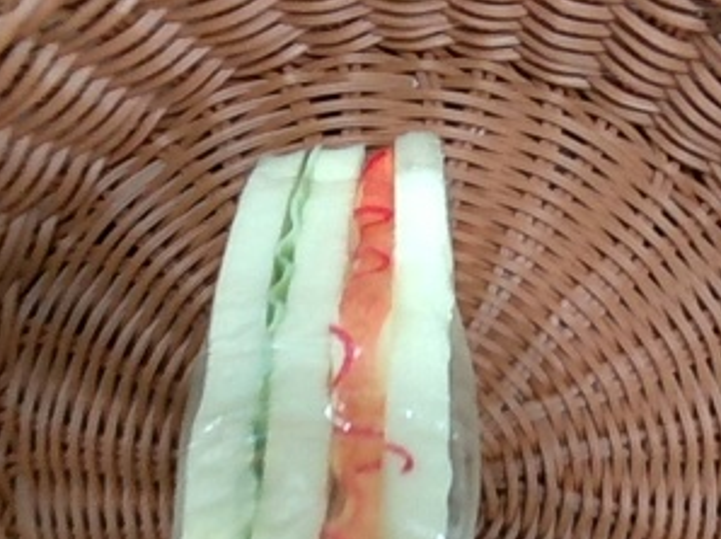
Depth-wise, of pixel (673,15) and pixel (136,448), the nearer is pixel (673,15).
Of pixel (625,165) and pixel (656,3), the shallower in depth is pixel (656,3).
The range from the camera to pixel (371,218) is 204 mm.
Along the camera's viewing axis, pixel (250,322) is 192 mm out.
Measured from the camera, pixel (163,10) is 220 mm away.
